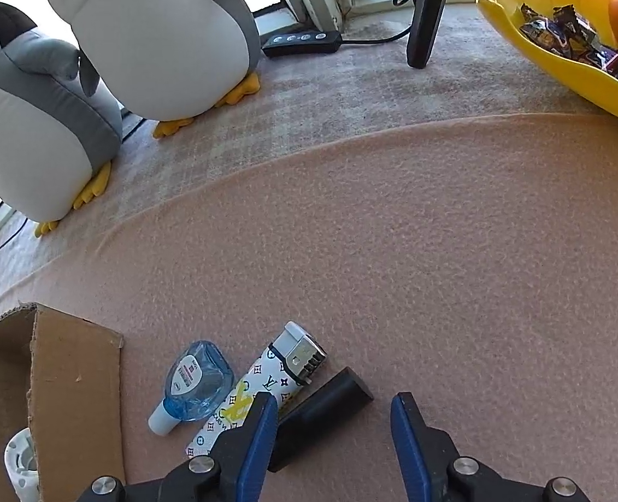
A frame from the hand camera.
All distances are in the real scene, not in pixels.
Input: Length of the straight line joining point (58, 393) and point (233, 437)?
Output: approximately 11.2 centimeters
Input: In this picture, how far from the camera is point (590, 242)?
Output: approximately 11.3 centimeters
Input: At what distance from the camera does point (554, 288) appear?
Output: approximately 11.2 centimeters
Input: What's the camera depth reading for point (233, 437)?
Output: approximately 8.2 centimeters
